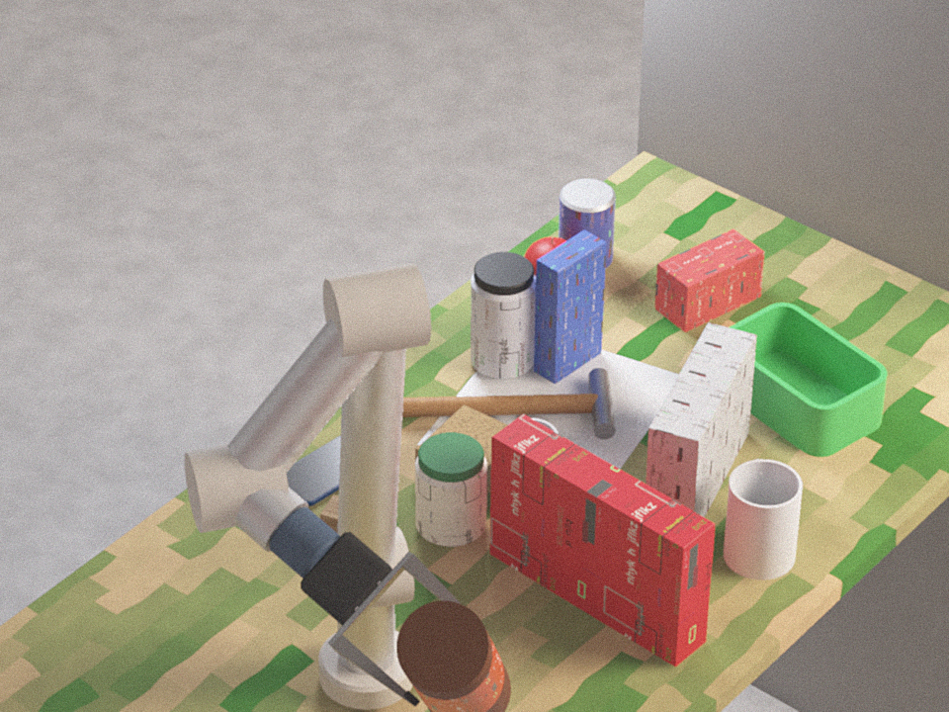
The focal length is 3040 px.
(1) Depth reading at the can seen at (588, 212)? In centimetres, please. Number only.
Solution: 400
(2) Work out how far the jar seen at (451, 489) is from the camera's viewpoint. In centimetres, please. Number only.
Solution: 358
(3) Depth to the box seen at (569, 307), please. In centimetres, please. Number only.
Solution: 383
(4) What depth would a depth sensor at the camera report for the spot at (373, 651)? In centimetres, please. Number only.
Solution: 341
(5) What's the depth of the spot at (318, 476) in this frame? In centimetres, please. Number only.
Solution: 374
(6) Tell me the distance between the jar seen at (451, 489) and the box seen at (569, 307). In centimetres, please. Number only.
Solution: 36
